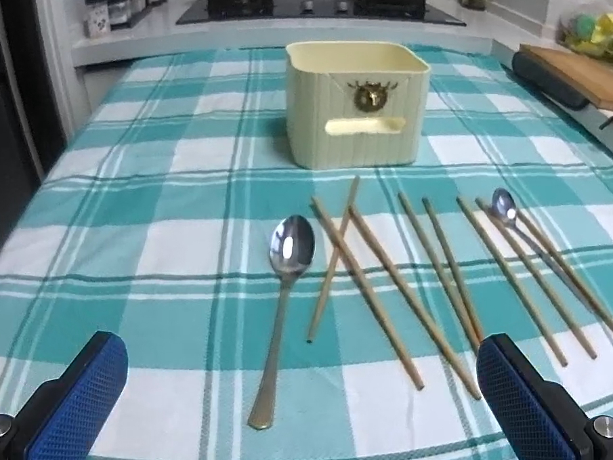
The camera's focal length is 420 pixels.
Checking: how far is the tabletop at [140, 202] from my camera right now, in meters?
0.448 meters

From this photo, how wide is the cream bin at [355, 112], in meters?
0.164 meters

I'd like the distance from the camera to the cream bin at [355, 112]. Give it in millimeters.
459 millimeters

